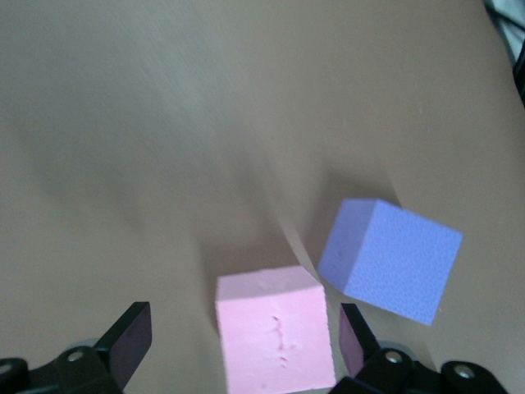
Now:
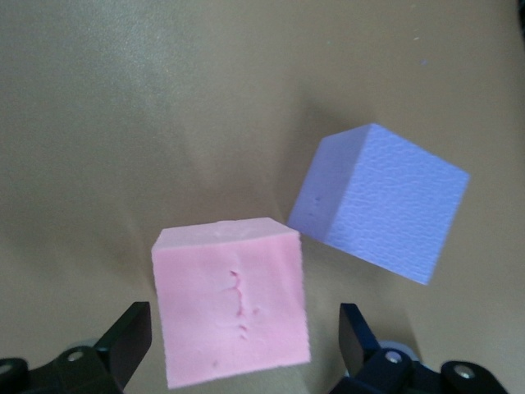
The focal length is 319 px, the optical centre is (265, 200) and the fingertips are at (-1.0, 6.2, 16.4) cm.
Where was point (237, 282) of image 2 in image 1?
[278, 325]
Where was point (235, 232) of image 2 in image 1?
[276, 284]
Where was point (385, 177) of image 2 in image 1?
[390, 242]
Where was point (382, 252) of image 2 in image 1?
[391, 299]
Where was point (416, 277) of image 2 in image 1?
[421, 319]
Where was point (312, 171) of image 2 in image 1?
[336, 229]
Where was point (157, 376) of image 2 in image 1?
out of view
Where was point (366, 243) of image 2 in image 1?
[377, 293]
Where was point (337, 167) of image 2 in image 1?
[353, 230]
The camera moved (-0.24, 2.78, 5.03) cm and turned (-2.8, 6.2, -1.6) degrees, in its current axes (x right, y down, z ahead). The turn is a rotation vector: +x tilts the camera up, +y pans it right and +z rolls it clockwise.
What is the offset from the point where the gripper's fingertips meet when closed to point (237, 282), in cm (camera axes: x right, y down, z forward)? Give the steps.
Match in image 1: (278, 325)
Lens distortion: small
Corrected for the turn = (278, 325) rotated by (2.8, -6.2, 1.6) degrees = (240, 307)
Shift in y = 307 - 282 = 25 px
Pixels from centre = 307 - 200 = 107 px
Depth = (focal length × move down - pixels from centre × move ahead) / shift = (319 × 2.78 - 107 × 5.03) / 25 = (886.82 - 538.21) / 25 = 348.61 / 25 = 13.9 cm
Right of the camera = (x - centre x) × depth / focal length = (237 - 265) × 13.9 / 319 = -1.2 cm
Down from the camera = (y - centre y) × depth / focal length = (282 - 200) × 13.9 / 319 = 3.6 cm
Offset = (right, down, depth) - fingertips = (-1.2, 3.6, 13.9) - (-1.0, 6.2, 16.4) = (-0.2, -2.6, -2.5) cm
Between the fingers? no
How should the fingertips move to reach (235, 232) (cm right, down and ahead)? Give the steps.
Match in image 1: (276, 284)
Lens distortion: small
Corrected for the turn = (276, 284) rotated by (2.8, -6.2, 1.6) degrees = (239, 267)
Shift in y = 267 - 232 = 35 px
Pixels from centre = 267 - 200 = 67 px
Depth = (focal length × move down - pixels from centre × move ahead) / shift = (319 × 2.78 - 67 × 5.03) / 35 = (886.82 - 337.01) / 35 = 549.81 / 35 = 15.7 cm
Right of the camera = (x - centre x) × depth / focal length = (235 - 265) × 15.7 / 319 = -1.5 cm
Down from the camera = (y - centre y) × depth / focal length = (232 - 200) × 15.7 / 319 = 1.6 cm
Offset = (right, down, depth) - fingertips = (-1.5, 1.6, 15.7) - (-1.0, 6.2, 16.4) = (-0.5, -4.6, -0.7) cm
Between the fingers? no
